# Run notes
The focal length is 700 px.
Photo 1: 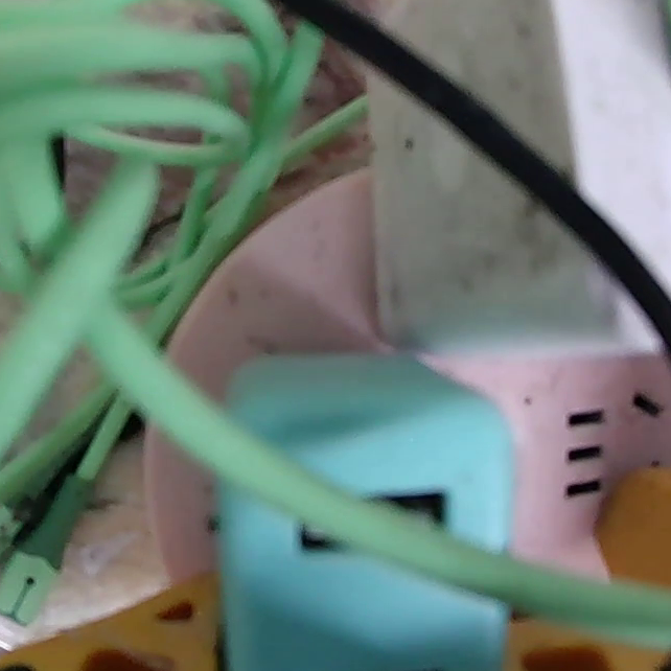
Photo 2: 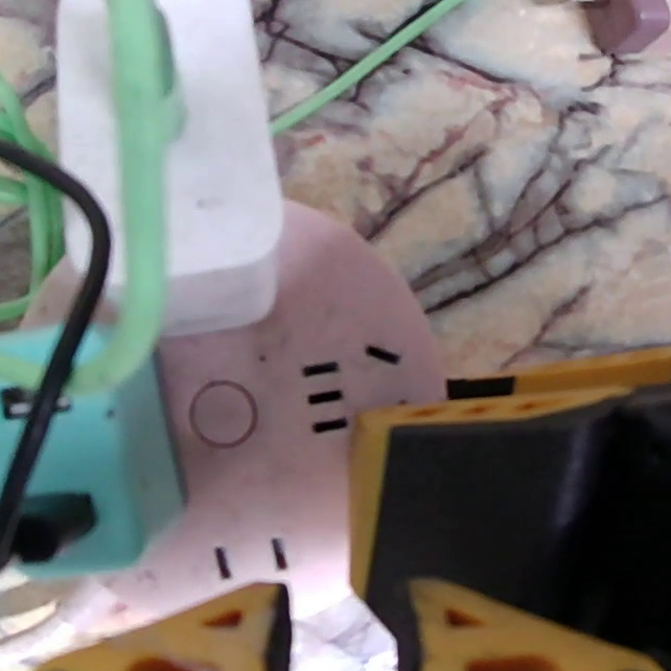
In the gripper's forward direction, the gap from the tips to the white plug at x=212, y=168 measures 3.9 centimetres.
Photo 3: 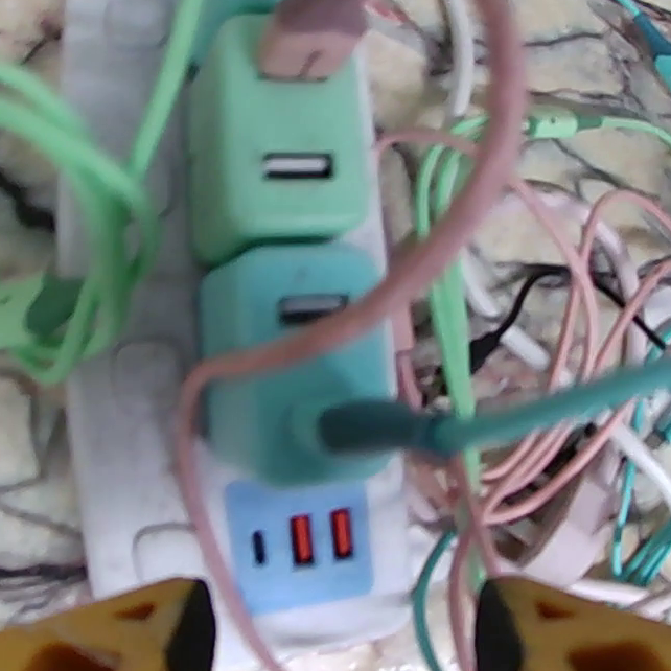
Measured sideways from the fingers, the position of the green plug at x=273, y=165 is 0.7 centimetres to the left.
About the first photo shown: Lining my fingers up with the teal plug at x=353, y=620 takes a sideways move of 0.4 centimetres to the right.
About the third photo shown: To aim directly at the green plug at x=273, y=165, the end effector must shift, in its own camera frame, up.
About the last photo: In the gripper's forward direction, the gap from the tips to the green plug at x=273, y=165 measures 7.0 centimetres.
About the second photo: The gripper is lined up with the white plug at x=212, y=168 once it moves 1.4 centimetres to the left and 4.8 centimetres up.
